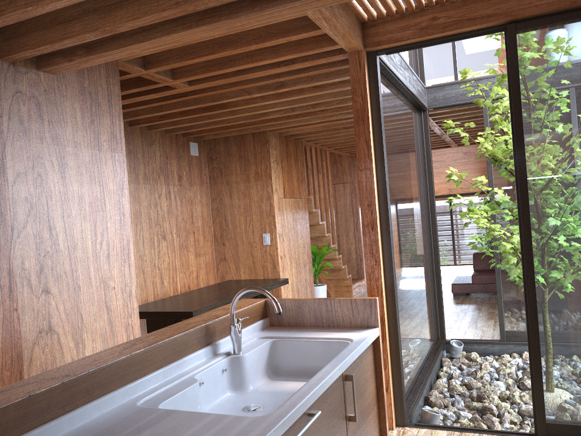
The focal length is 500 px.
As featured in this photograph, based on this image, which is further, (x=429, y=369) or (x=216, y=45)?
(x=429, y=369)

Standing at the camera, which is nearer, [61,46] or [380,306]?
[61,46]

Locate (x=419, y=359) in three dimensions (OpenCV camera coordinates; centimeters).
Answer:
(95, 110, 398)

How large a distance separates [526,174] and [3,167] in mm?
2551

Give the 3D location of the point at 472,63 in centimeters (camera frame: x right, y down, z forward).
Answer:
(164, -149, 476)

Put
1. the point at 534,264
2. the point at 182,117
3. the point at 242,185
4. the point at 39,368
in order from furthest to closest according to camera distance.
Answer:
the point at 242,185, the point at 182,117, the point at 534,264, the point at 39,368

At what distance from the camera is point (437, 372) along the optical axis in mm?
4355

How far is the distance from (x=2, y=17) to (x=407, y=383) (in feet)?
10.3

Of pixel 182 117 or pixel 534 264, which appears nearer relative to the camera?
pixel 534 264

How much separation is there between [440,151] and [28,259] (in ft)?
28.1

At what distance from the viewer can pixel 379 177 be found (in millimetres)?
3062

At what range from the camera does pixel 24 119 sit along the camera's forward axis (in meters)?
2.26

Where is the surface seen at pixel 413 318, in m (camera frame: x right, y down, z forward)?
(0.89, 0.76, 3.91)

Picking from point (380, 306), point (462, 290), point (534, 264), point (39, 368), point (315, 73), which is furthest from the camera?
point (462, 290)

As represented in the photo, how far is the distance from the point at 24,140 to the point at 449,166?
8929mm

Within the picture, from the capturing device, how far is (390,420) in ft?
9.97

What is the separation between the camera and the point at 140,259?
4.74 meters

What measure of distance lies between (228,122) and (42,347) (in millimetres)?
3123

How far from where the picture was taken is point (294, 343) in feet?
7.18

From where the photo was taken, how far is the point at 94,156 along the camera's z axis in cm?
262

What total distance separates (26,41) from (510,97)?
7.87 feet

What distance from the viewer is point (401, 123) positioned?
4023 millimetres

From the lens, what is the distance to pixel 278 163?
226 inches
